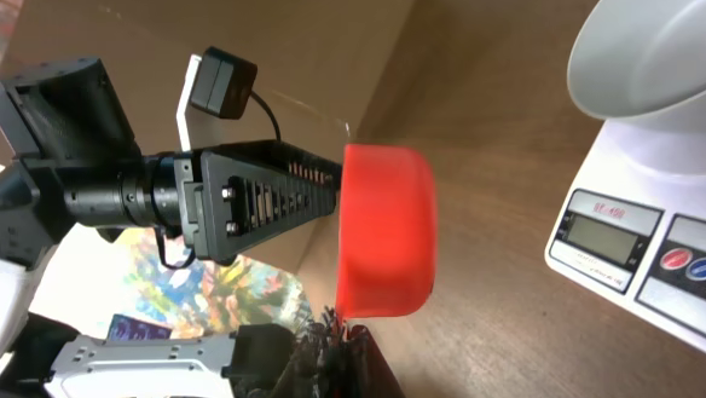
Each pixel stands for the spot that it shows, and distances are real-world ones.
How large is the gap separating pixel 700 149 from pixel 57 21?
1077 millimetres

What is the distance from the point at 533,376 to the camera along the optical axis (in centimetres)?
29.3

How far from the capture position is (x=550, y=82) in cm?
40.1

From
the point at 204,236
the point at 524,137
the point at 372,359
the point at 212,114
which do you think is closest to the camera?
the point at 372,359

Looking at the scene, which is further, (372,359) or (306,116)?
(306,116)

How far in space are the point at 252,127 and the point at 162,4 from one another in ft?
1.081

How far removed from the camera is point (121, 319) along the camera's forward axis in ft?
7.548

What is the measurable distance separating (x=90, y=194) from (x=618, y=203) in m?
0.364

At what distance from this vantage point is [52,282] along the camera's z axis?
2187mm

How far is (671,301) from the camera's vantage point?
0.713 feet

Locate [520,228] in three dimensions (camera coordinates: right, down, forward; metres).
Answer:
(0.153, 0.027, 0.363)

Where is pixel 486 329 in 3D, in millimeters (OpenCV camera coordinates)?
(119, 117, 352)

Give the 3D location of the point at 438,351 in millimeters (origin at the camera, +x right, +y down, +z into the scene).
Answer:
(87, 156, 401)

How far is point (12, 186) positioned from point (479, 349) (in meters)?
0.394

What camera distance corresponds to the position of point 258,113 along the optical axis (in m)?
0.936

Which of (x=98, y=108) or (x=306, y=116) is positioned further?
(x=306, y=116)

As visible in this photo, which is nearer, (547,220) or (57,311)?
(547,220)

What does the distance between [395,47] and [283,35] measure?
10.74 inches

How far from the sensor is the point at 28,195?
0.902 ft

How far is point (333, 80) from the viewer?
0.969m

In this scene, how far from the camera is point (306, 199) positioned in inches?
9.37

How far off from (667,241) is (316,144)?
823 mm

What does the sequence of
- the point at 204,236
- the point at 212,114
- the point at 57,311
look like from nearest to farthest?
the point at 204,236
the point at 212,114
the point at 57,311
